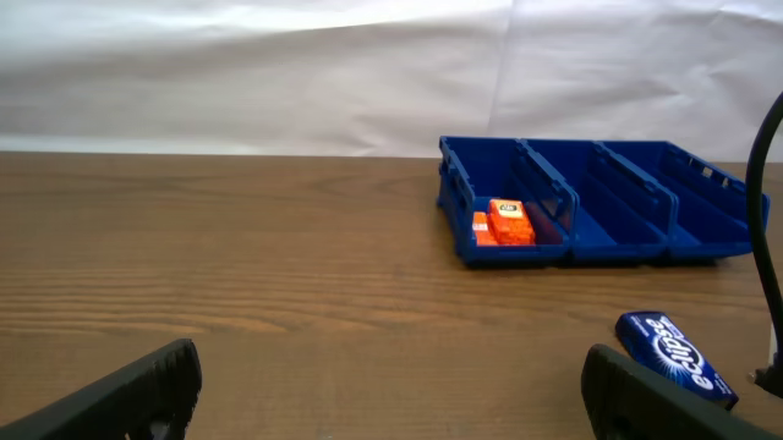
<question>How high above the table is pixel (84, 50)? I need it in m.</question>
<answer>0.141m.</answer>
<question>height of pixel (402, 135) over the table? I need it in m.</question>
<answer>0.036m.</answer>
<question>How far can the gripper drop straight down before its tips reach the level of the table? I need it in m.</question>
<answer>0.163m.</answer>
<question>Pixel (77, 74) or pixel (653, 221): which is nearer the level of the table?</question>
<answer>Pixel (653, 221).</answer>
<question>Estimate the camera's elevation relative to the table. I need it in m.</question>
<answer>0.245m.</answer>
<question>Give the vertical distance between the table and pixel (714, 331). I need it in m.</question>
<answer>0.000m.</answer>
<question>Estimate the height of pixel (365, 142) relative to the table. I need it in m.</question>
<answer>0.024m.</answer>
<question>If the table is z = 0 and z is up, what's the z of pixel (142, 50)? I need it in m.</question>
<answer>0.143m.</answer>
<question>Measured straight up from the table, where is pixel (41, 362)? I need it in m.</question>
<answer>0.000m.</answer>
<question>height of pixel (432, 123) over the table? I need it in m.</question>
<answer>0.056m.</answer>
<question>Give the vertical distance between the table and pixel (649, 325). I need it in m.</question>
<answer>0.025m.</answer>
